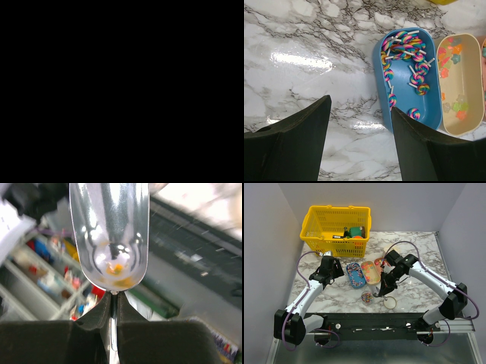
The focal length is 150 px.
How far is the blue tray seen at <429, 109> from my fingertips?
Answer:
19.6 centimetres
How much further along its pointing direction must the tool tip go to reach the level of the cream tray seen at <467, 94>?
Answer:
12.0 centimetres
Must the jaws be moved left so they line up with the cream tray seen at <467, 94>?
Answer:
no
